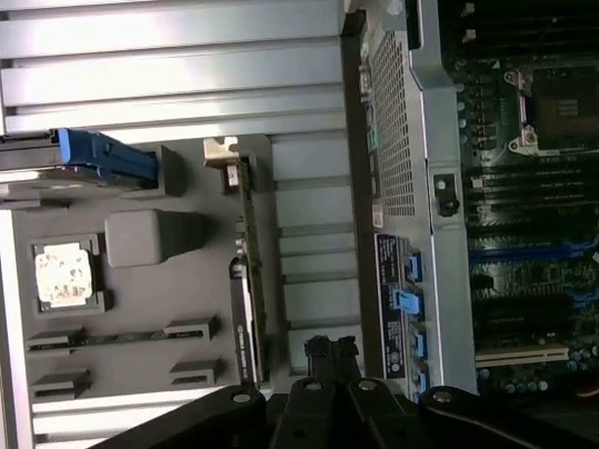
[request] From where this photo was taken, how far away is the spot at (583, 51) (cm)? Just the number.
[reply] 34.6
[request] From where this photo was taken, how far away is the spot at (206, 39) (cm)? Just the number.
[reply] 36.7
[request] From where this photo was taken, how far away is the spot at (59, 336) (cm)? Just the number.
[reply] 34.6
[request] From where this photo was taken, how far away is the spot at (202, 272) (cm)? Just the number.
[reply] 36.8
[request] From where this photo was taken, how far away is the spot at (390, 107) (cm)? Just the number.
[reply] 26.4
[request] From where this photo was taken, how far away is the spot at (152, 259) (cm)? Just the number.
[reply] 22.7
